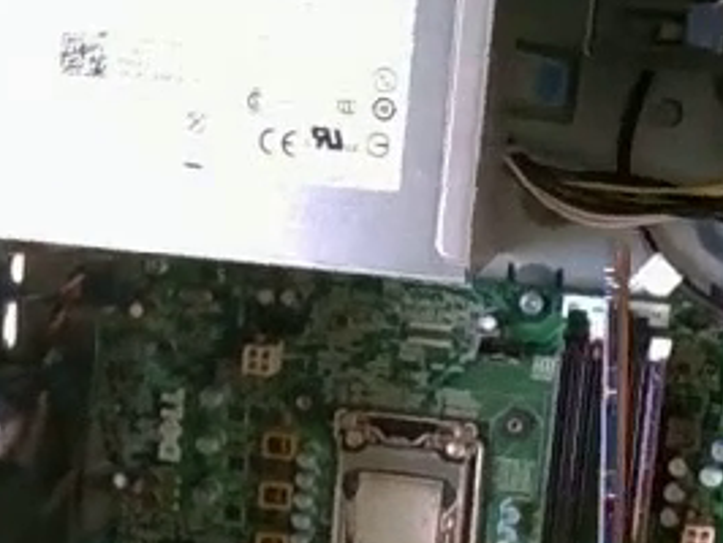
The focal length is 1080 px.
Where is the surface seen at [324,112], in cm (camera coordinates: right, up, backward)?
(-0.7, 3.3, -23.3)

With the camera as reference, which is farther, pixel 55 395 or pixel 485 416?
pixel 485 416

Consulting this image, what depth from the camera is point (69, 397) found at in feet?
1.100

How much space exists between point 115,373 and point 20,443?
3.51 inches

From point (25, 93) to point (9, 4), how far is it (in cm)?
1.9

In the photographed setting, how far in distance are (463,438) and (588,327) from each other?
0.192 feet

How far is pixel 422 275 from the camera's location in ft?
0.762

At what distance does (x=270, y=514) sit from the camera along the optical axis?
390 millimetres

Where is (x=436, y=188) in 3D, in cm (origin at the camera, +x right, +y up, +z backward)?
(1.6, 1.7, -23.0)

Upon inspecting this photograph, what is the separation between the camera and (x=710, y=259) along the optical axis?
36.7cm

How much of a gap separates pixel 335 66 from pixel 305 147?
0.060 feet

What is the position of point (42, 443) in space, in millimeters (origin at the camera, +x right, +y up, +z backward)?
(-90, -50, -322)

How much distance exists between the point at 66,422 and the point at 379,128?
15.7 cm

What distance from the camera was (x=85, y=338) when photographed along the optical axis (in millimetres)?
371

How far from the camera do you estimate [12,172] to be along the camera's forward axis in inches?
9.68

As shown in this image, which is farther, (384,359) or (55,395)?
(384,359)

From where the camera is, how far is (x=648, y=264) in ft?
1.192

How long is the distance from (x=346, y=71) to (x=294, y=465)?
0.631 ft

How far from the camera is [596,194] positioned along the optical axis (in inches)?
14.12

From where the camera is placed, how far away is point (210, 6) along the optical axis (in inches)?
9.30
